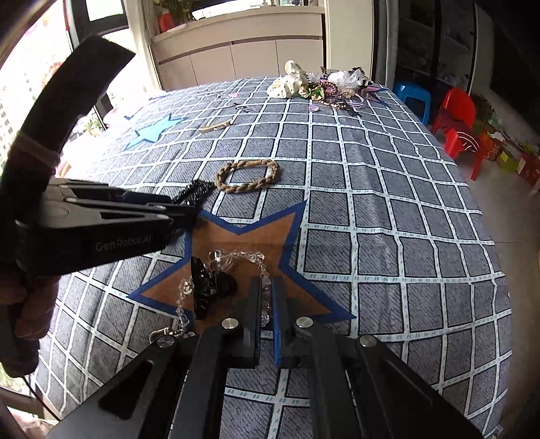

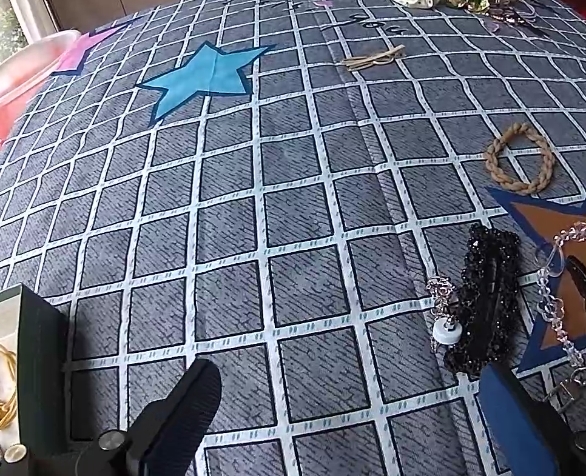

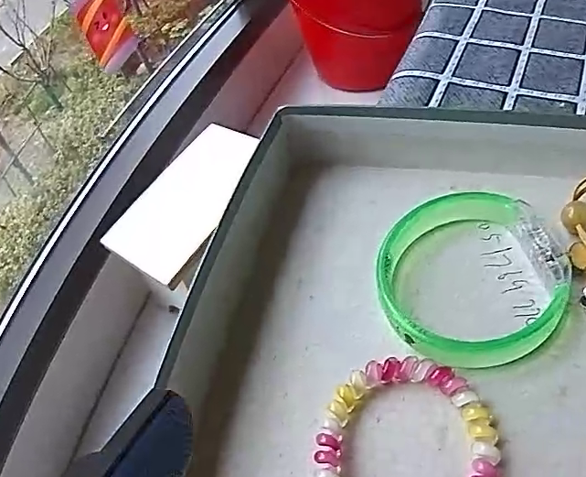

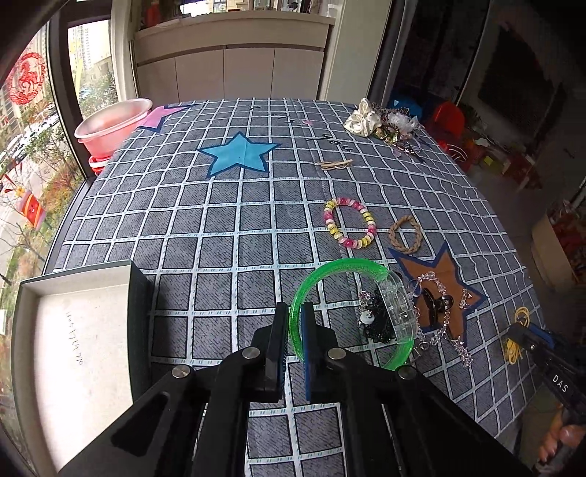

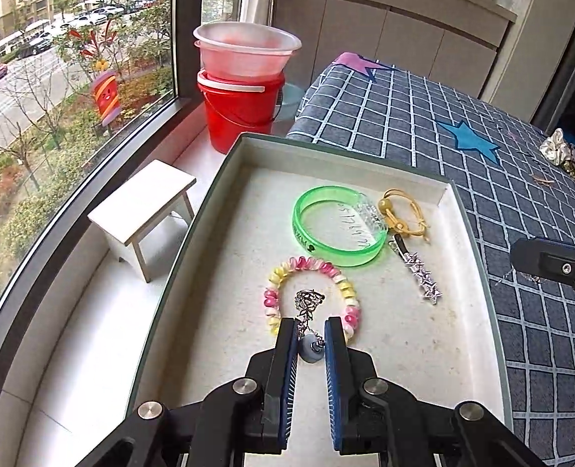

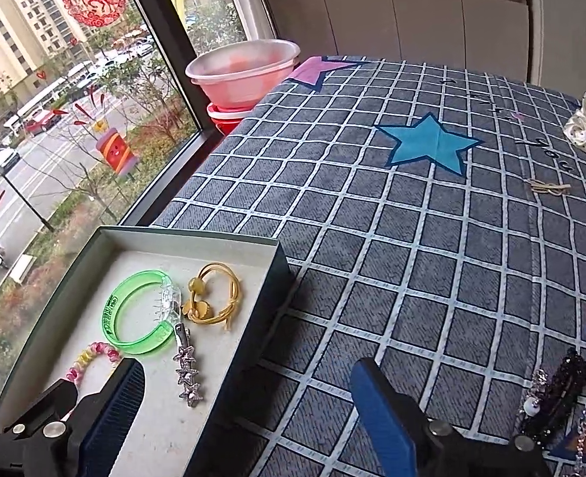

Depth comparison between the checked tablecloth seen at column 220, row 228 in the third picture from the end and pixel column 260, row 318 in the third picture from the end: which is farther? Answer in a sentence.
The farther one is the checked tablecloth seen at column 220, row 228 in the third picture from the end.
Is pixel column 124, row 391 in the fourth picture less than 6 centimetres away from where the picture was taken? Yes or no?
No.
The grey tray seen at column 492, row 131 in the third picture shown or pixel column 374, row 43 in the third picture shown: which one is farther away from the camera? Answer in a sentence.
Pixel column 374, row 43 in the third picture shown is further away.
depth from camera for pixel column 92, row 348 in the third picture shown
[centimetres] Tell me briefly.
87.2 centimetres or so.
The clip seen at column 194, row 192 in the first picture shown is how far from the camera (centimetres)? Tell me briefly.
I'd say 19.4 centimetres.
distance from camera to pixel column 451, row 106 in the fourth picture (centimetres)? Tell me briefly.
Around 111.5 centimetres.
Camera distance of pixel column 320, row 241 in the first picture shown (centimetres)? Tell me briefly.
That's 14.9 centimetres.
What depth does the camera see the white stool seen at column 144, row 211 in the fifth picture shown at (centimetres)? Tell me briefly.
72.6 centimetres or so.
